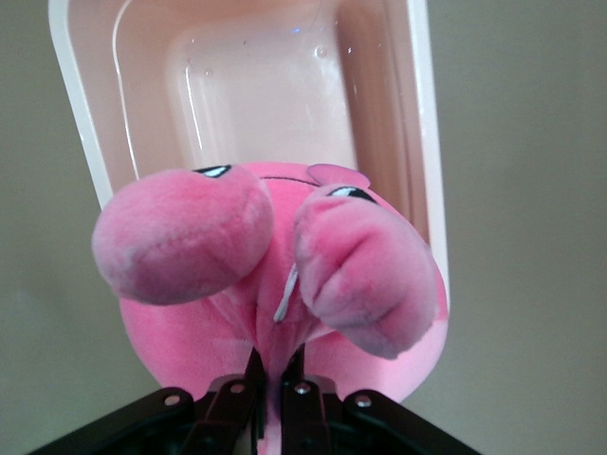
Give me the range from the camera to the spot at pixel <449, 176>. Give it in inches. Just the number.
15.3
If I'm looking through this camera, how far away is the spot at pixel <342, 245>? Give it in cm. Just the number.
11.9
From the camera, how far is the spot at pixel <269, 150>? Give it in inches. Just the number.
14.9
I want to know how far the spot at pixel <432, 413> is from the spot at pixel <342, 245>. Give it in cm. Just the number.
44.0
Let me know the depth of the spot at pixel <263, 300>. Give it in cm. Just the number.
13.7
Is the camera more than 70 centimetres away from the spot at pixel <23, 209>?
no
